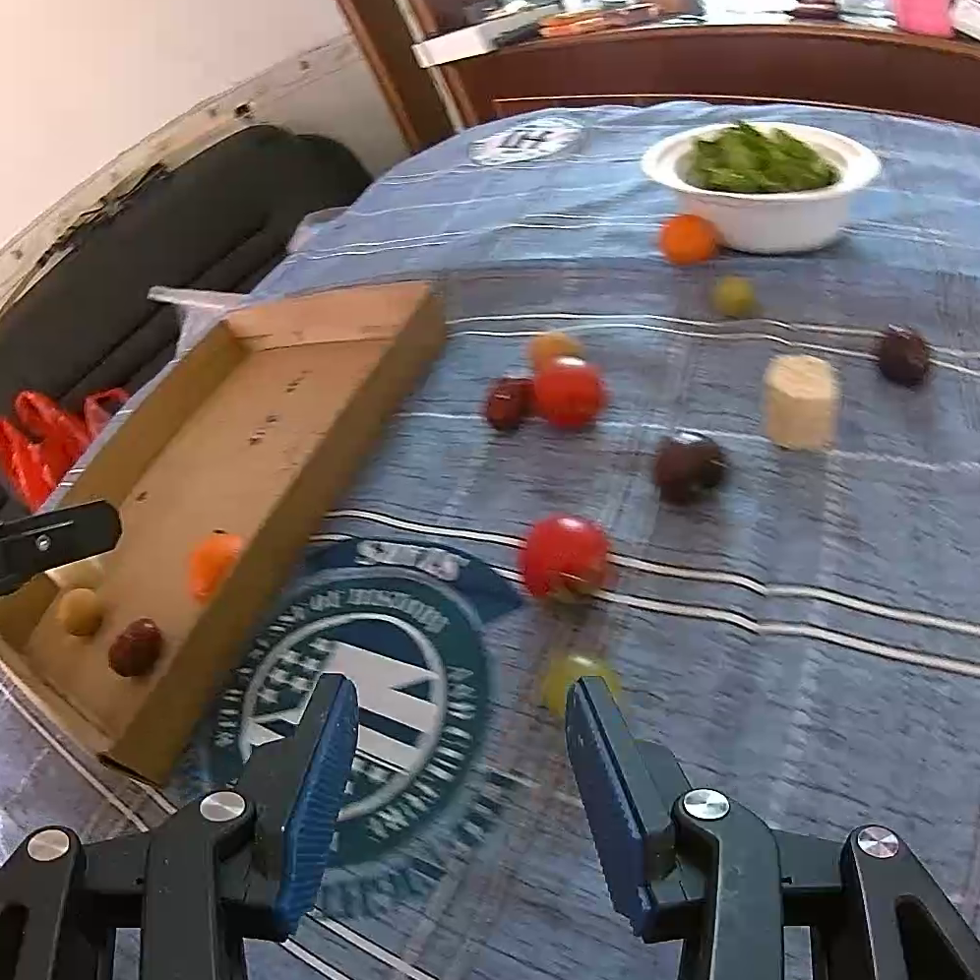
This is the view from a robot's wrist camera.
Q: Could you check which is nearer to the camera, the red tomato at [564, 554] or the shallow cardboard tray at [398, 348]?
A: the red tomato
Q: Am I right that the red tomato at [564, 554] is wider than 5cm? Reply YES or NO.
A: NO
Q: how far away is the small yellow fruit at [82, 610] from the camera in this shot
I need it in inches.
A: approx. 11.4in
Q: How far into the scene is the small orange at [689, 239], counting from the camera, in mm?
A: approx. 298mm
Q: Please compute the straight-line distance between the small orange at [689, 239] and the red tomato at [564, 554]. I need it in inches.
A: approx. 8.8in
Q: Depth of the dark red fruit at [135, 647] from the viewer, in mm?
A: approx. 257mm
